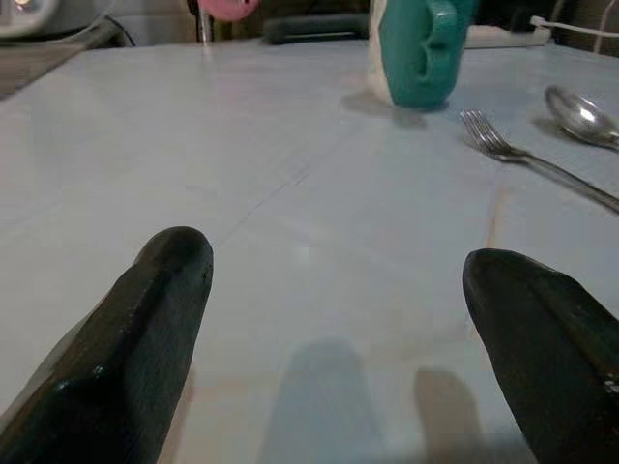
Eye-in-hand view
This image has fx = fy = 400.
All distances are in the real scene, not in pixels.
For the log: distance between the point at 505,300 and the point at 577,244?
0.125 m

From where the camera stands, is the point at 38,348 or the point at 505,300 closer?
The point at 505,300

Looking at this photo, what's the depth of the point at 262,414?
0.111 m

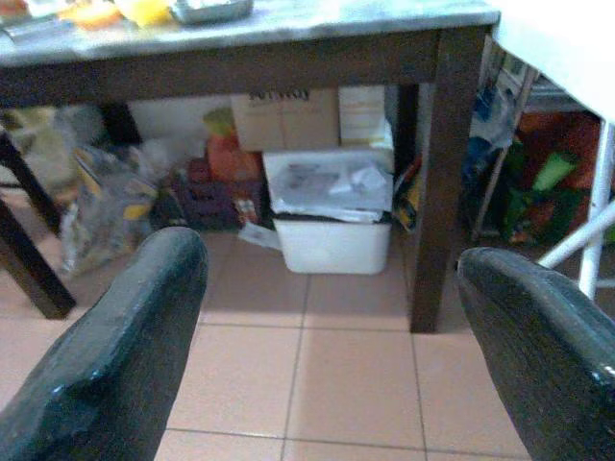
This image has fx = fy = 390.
For the log: distance between the point at 496,230 and the point at 528,198?
0.195 m

From where the camera stands, is the point at 307,243 or the point at 441,420 closer?
The point at 441,420

Looking at this photo, what's the depth of the point at 528,198?
0.978 m

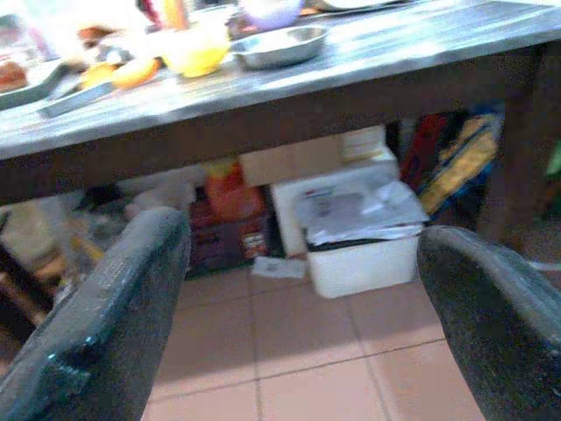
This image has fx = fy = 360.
For the log: distance between the point at 221,199 and the point at 182,53?
0.604 m

From where the camera stands, is the point at 173,161 or the point at 221,199 closer?
The point at 173,161

Looking at this photo, what's the depth of the point at 297,373?
0.885 m

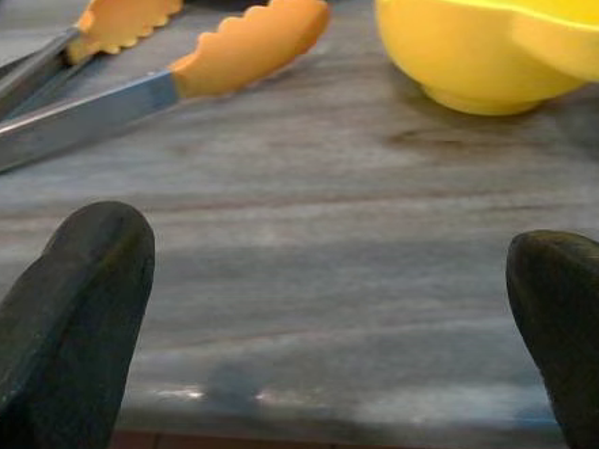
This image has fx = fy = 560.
For the log: distance between the point at 188,225 and the point at 565,337?
0.137 m

From where the camera stands, is the point at 276,59 or the point at 154,40 closer?
The point at 276,59

Looking at this photo, what's the depth of the point at 372,354?
0.156 m

